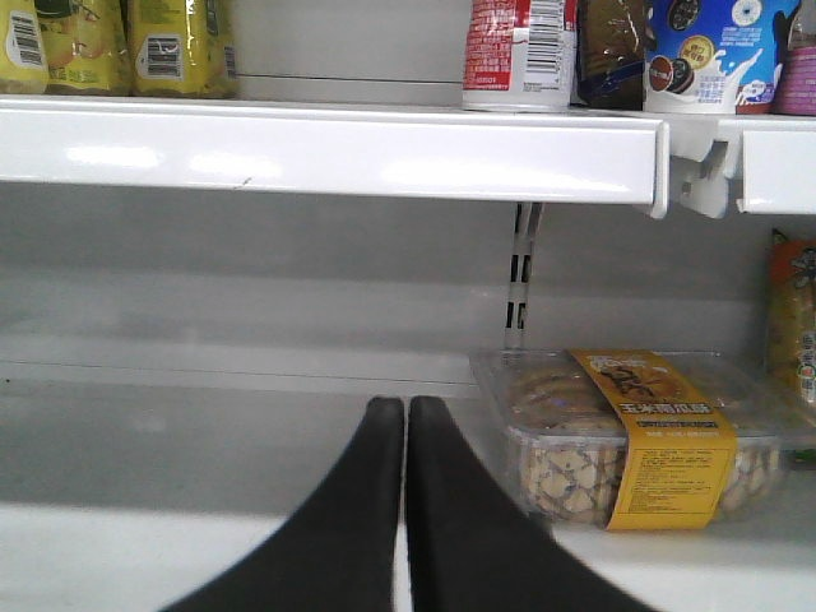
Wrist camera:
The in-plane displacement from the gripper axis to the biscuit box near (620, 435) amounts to 14.0 cm to the right and 16.8 cm down.
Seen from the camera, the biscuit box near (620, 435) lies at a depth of 41.1 cm.
